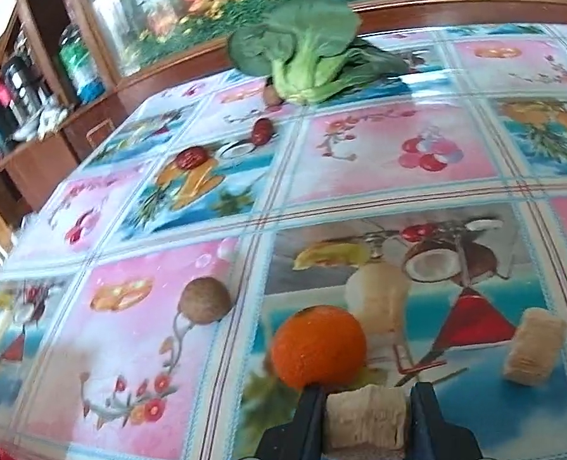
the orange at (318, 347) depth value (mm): 123
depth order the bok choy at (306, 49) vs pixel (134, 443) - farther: bok choy at (306, 49)
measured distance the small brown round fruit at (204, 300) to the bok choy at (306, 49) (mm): 247
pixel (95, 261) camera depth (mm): 265
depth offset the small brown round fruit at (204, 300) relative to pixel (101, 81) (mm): -1094
